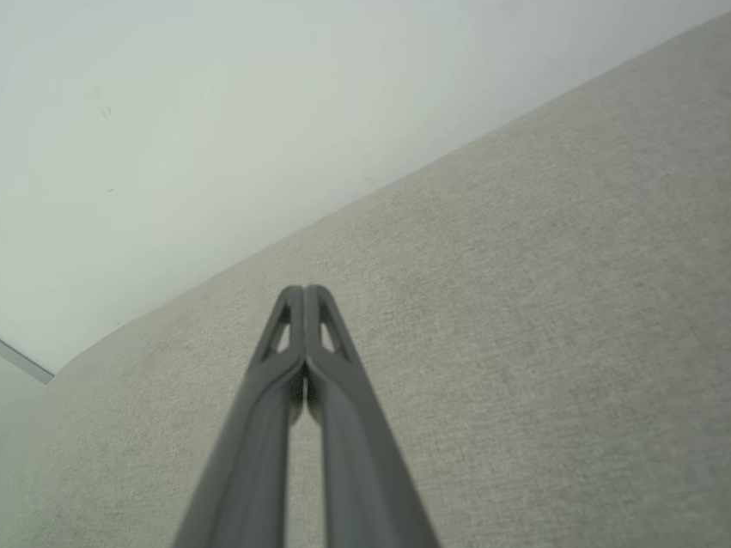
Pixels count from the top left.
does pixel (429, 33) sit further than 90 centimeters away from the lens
No.
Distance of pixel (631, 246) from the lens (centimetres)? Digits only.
24.9
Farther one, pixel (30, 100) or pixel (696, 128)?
pixel (30, 100)
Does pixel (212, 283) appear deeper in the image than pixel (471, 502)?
Yes.
